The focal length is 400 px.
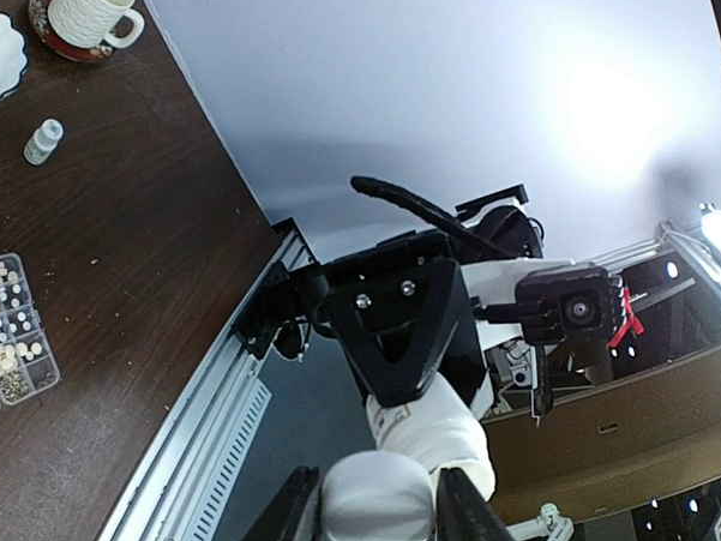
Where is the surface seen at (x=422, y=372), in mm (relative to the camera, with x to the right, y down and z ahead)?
(20, 33, 127)

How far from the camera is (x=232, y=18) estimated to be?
619 mm

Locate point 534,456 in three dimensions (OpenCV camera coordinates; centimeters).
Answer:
(122.0, 131.2, 246.0)

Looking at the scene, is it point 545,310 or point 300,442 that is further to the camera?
point 300,442

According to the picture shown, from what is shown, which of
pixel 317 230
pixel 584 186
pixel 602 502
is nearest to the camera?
pixel 584 186

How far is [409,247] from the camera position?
0.649 ft

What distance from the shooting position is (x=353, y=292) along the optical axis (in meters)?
0.185

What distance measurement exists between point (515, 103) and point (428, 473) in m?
0.667

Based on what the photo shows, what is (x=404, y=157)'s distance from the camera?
2.310 feet

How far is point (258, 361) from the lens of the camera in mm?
589

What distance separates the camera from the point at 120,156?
45.4 cm

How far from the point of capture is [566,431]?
95.55 inches

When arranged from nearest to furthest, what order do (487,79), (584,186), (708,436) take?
(487,79)
(584,186)
(708,436)

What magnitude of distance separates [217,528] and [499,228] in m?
0.451

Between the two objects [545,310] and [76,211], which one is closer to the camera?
[545,310]

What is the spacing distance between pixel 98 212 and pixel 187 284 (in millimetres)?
156

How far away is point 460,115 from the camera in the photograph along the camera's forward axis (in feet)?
2.122

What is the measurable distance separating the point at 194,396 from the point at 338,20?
619 mm

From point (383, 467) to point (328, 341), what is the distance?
72.6cm

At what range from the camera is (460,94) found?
627 millimetres

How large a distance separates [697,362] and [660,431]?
0.567 metres

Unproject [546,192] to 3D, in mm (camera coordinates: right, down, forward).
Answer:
(342, -145, 683)

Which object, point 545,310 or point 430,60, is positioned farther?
point 430,60
